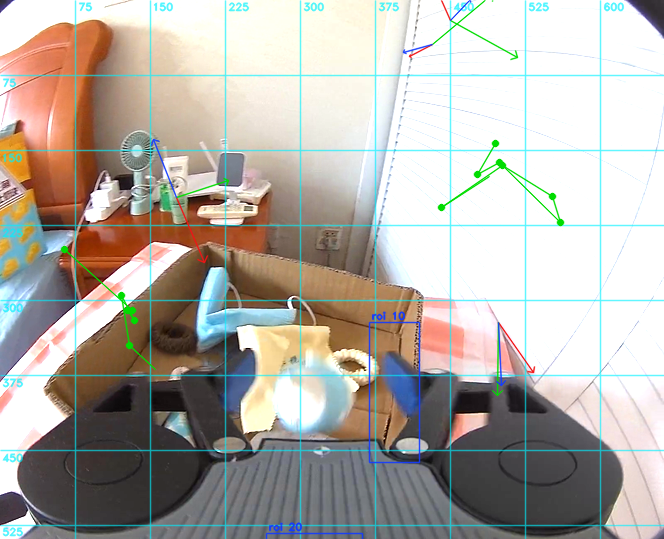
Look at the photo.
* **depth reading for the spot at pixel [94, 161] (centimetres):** 64.8
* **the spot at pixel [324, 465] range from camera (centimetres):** 4.9
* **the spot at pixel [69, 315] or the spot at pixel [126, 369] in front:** spot at pixel [126, 369]
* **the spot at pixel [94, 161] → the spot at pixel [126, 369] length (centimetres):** 74.3
